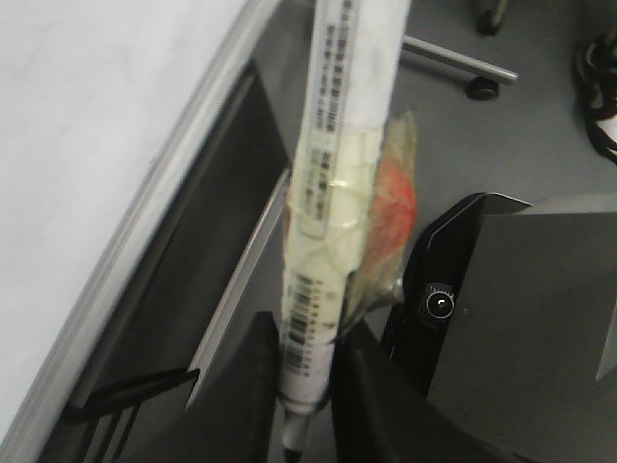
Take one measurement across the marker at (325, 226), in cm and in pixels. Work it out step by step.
Physical span ≈ 1.5 cm
Endpoints: (290, 220), (366, 234)
Span in the image = sqrt((366 - 290)^2 + (234 - 220)^2) = 77 px
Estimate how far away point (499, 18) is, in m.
1.154
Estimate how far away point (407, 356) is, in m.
0.901
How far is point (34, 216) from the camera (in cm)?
22.6
